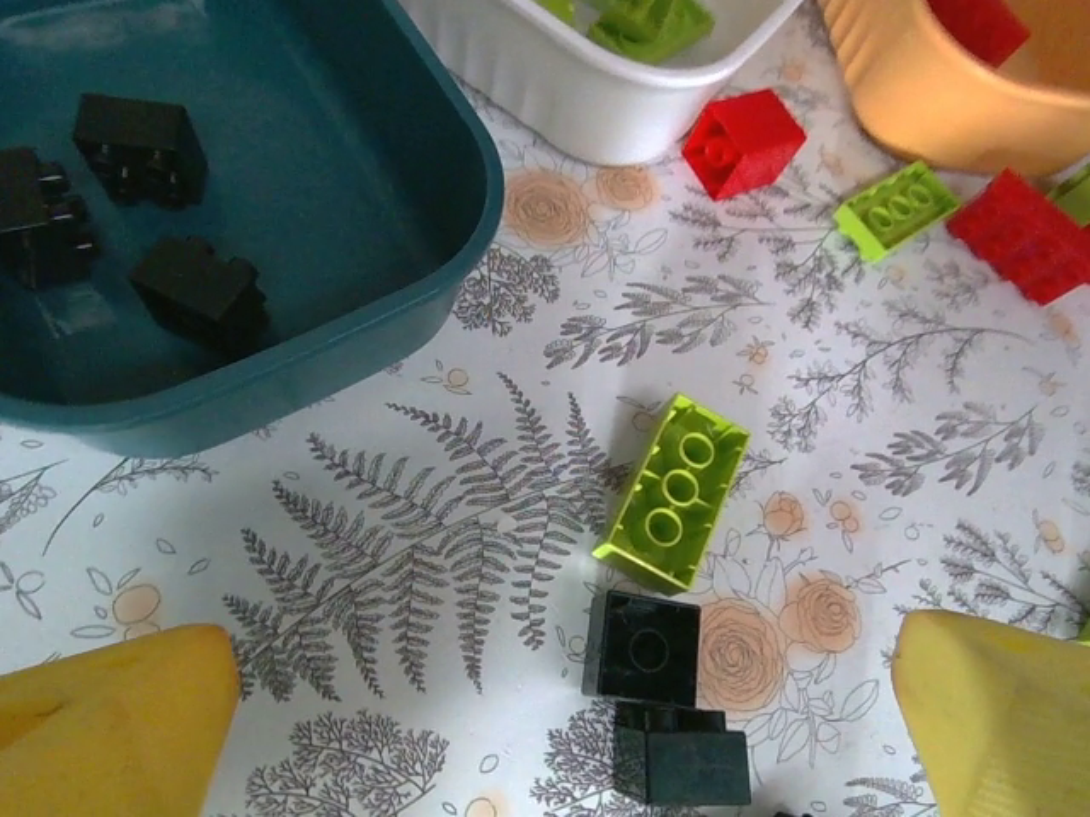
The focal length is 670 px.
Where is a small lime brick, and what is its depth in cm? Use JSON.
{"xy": [898, 208], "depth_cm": 32.6}
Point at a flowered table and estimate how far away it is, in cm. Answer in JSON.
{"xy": [424, 511], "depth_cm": 22.8}
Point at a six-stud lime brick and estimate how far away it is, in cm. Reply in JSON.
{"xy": [675, 491], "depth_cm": 23.6}
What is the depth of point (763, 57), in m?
0.36
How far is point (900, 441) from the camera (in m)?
0.28
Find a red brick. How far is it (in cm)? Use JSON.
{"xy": [746, 142], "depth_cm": 28.8}
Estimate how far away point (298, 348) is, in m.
0.17
